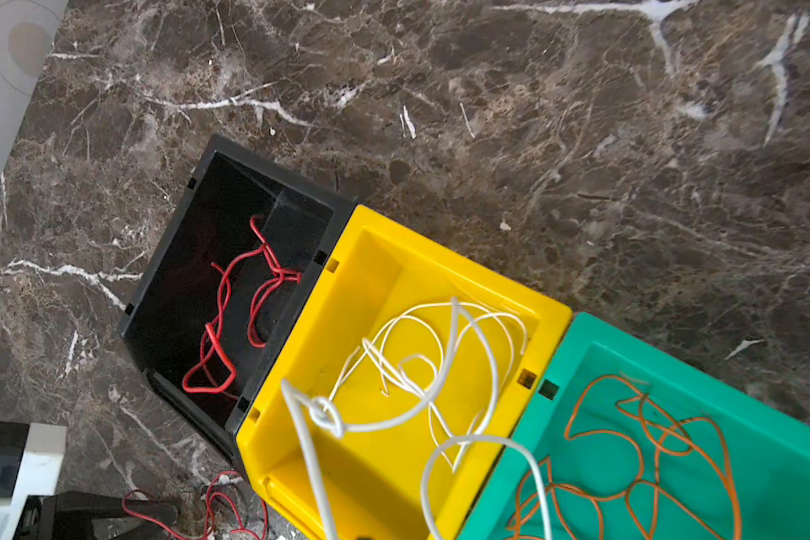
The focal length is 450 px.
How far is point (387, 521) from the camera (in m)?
0.29
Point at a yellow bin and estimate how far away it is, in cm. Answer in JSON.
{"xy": [390, 271], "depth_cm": 29.6}
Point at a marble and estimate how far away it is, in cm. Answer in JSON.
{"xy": [578, 86], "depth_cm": 28.6}
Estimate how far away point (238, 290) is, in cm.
36.3
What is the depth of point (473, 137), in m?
0.31
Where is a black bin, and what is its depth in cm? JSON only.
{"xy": [238, 187], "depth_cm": 32.3}
